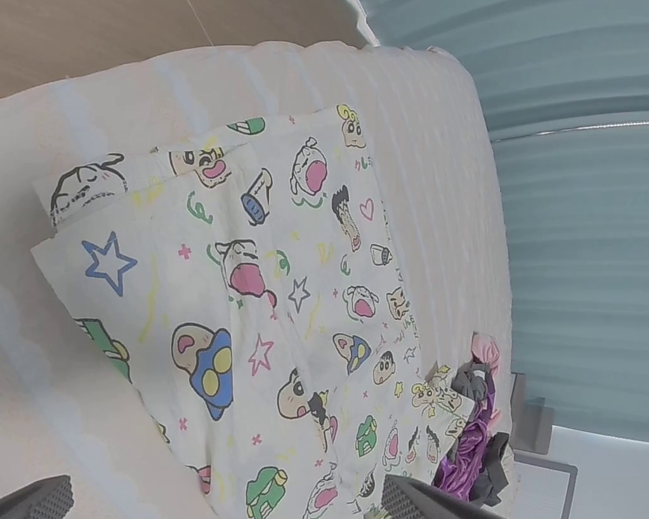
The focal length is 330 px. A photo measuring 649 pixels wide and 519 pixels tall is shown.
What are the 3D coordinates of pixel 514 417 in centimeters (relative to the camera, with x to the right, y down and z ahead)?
(119.4, 86.5, 178.3)

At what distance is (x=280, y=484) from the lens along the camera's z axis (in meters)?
0.21

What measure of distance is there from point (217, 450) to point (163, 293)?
102mm

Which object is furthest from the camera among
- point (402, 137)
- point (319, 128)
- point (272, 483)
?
point (402, 137)

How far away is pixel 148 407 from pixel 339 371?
17.1cm

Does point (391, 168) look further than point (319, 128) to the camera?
Yes

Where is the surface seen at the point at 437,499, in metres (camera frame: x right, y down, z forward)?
(0.032, 0.057, 0.070)

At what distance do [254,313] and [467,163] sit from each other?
77.9 centimetres

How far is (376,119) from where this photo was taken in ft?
1.37

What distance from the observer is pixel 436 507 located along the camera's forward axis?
0.07 m

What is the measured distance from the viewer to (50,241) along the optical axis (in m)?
0.11

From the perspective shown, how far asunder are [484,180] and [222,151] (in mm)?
951

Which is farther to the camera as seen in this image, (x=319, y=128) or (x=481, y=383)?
(x=481, y=383)

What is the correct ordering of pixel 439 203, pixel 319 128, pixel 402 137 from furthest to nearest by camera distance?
pixel 439 203 → pixel 402 137 → pixel 319 128

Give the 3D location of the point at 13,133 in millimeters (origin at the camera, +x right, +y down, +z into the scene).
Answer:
(-146, -73, 115)

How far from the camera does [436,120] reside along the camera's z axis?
64.7cm

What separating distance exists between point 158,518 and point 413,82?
69.3cm

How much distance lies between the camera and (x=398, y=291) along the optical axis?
411 mm

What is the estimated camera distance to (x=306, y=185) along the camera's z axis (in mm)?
274

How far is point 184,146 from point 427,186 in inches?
17.19

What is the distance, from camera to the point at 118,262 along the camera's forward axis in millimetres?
138

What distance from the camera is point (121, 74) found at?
177 millimetres

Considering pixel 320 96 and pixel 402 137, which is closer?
pixel 320 96
